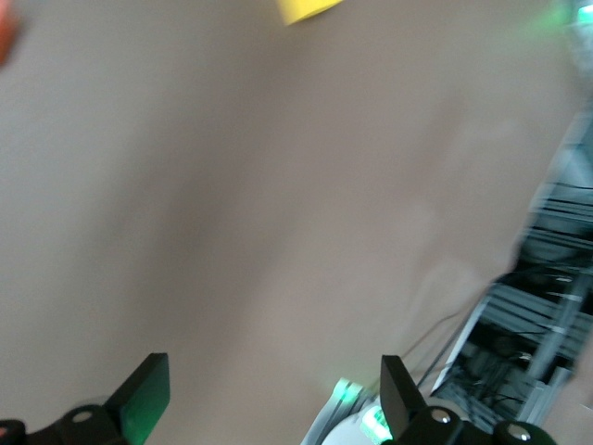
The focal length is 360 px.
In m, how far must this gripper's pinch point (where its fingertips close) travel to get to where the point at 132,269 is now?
0.305

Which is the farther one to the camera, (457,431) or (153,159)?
(153,159)

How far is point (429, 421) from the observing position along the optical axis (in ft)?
0.334

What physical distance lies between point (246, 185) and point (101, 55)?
7.95 inches

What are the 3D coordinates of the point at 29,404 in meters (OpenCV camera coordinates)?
(-0.294, 0.194, 0.389)

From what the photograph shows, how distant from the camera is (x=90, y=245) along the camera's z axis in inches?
15.12

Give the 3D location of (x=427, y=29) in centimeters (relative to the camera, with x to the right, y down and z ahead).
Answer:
(19.2, -29.6, 53.5)

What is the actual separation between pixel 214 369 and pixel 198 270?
5.72 inches

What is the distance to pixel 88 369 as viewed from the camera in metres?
0.409

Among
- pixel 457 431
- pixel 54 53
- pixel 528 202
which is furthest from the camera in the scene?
pixel 528 202

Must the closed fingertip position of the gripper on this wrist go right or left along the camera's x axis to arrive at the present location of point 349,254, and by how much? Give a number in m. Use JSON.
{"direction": "right", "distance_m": 0.088}

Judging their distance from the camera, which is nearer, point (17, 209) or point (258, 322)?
point (17, 209)

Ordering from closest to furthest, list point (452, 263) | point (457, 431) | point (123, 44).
point (457, 431) → point (123, 44) → point (452, 263)

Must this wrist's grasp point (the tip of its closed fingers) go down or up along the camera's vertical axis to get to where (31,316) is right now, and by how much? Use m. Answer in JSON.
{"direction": "down", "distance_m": 0.032}

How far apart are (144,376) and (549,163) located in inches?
34.90

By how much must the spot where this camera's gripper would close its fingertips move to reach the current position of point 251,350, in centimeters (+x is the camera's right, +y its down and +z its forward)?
(-5.7, 11.4, 34.3)

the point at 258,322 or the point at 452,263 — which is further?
the point at 452,263

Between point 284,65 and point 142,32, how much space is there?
0.163 meters

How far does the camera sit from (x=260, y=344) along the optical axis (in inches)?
20.17

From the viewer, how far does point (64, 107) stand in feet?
1.142

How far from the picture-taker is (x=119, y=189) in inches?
15.19

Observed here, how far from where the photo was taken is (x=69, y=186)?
364mm

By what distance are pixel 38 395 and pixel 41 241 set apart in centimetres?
17.4

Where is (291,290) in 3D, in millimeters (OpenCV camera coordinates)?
(-12, 92, 517)

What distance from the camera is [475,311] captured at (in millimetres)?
746

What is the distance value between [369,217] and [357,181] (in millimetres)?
63

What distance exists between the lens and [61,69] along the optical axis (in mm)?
341
